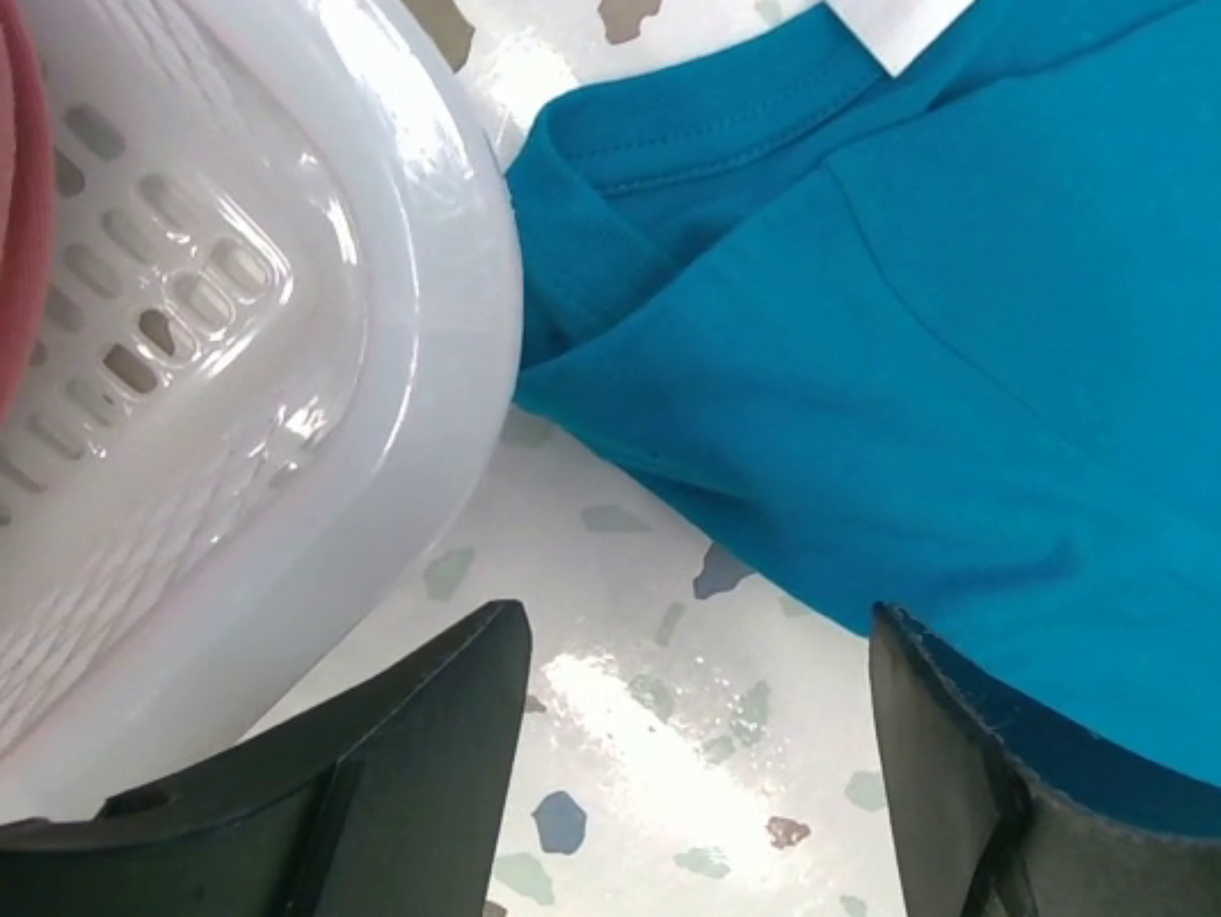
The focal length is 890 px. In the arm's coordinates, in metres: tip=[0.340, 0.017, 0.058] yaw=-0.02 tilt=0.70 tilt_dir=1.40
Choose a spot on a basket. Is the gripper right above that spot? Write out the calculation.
Basket: pixel (259, 412)
Spot straight below the gripper: (675, 553)
Offset right in the image ≈ -0.083 m
Offset up in the image ≈ 0.031 m
Image right, in the arm's axes = (cos(yaw), sin(yaw)) = (cos(-0.02), sin(-0.02)) = (1.000, -0.020)
Image up, in the arm's axes = (-sin(yaw), cos(yaw)) = (0.020, 1.000)
Move = offset right × image right + offset up × image up = -0.083 × (1.000, -0.020) + 0.031 × (0.020, 1.000) = (-0.082, 0.033) m
Target = tip + move = (0.340, 0.017) + (-0.082, 0.033) = (0.258, 0.050) m
Distance to move = √((-0.082)² + 0.033²) = 0.088 m
Lined up (within 0.02 m)? 0.088 ≥ 0.02, so no
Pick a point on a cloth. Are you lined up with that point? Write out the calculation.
Cloth: pixel (21, 206)
Spot straight below the gripper: (675, 553)
Offset right in the image ≈ -0.113 m
Offset up in the image ≈ 0.069 m
Image right, in the arm's axes = (cos(yaw), sin(yaw)) = (cos(-0.02), sin(-0.02)) = (1.000, -0.020)
Image up, in the arm's axes = (-sin(yaw), cos(yaw)) = (0.020, 1.000)
Move = offset right × image right + offset up × image up = -0.113 × (1.000, -0.020) + 0.069 × (0.020, 1.000) = (-0.112, 0.071) m
Target = tip + move = (0.340, 0.017) + (-0.112, 0.071) = (0.228, 0.088) m
Distance to move = √((-0.112)² + 0.071²) = 0.133 m
Lined up (within 0.02 m)? 0.133 ≥ 0.02, so no
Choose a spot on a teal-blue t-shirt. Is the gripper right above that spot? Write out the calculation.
Teal-blue t-shirt: pixel (1046, 341)
Spot straight below the gripper: (675, 553)
Offset right in the image ≈ 0.079 m
Offset up in the image ≈ 0.047 m
Image right, in the arm's axes = (cos(yaw), sin(yaw)) = (cos(-0.02), sin(-0.02)) = (1.000, -0.020)
Image up, in the arm's axes = (-sin(yaw), cos(yaw)) = (0.020, 1.000)
Move = offset right × image right + offset up × image up = 0.079 × (1.000, -0.020) + 0.047 × (0.020, 1.000) = (0.080, 0.045) m
Target = tip + move = (0.340, 0.017) + (0.080, 0.045) = (0.420, 0.062) m
Distance to move = √(0.080² + 0.045²) = 0.092 m
Lined up (within 0.02 m)? 0.092 ≥ 0.02, so no
